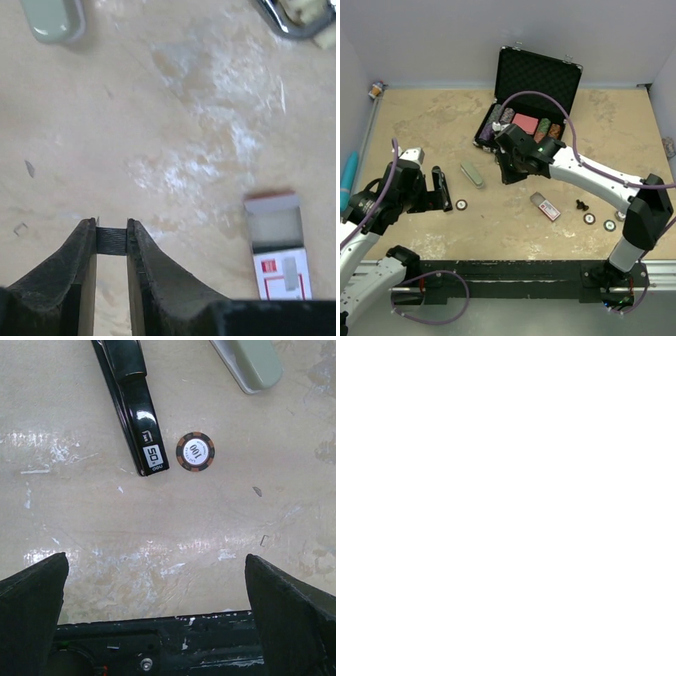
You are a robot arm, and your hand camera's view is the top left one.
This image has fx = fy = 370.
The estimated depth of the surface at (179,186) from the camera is 28.4 cm.
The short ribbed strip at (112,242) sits 14.6 cm from the camera.
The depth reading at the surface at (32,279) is 8.3 cm.
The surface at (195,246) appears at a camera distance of 29.8 cm.
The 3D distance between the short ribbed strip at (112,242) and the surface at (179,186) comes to 14.2 cm.
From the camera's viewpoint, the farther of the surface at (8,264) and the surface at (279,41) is the surface at (8,264).
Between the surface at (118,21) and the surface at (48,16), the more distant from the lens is the surface at (118,21).
